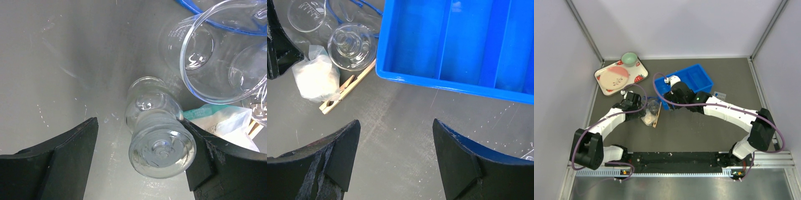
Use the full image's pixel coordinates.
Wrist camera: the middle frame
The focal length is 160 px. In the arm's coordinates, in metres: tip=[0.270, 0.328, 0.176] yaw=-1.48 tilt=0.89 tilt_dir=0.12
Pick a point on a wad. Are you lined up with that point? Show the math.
Wad: pixel (317, 79)
Spot straight below the gripper: (401, 114)
Error right in the picture ≈ -0.139 m
Error up in the picture ≈ 0.059 m
Picture right, in the arm's axes = (cos(yaw), sin(yaw)) = (cos(-1.48), sin(-1.48)) = (0.091, -0.996)
Picture up, in the arm's axes = (-sin(yaw), cos(yaw)) = (0.996, 0.091)
Move = error right · picture right + error up · picture up = -0.139 · (0.091, -0.996) + 0.059 · (0.996, 0.091) = (0.046, 0.144) m
Goal = tip + move = (0.270, 0.328) + (0.046, 0.144) = (0.316, 0.472) m
Length of the move = √(0.046² + 0.144²) = 0.151 m
Lined up (within 0.02 m)? 0.151 ≥ 0.02, so no
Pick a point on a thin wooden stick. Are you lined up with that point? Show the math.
Thin wooden stick: pixel (348, 89)
Spot straight below the gripper: (401, 114)
Error right in the picture ≈ -0.095 m
Error up in the picture ≈ 0.044 m
Picture right, in the arm's axes = (cos(yaw), sin(yaw)) = (cos(-1.48), sin(-1.48)) = (0.091, -0.996)
Picture up, in the arm's axes = (-sin(yaw), cos(yaw)) = (0.996, 0.091)
Move = error right · picture right + error up · picture up = -0.095 · (0.091, -0.996) + 0.044 · (0.996, 0.091) = (0.035, 0.099) m
Goal = tip + move = (0.270, 0.328) + (0.035, 0.099) = (0.305, 0.427) m
Length of the move = √(0.035² + 0.099²) = 0.105 m
Lined up (within 0.02 m)? 0.105 ≥ 0.02, so no
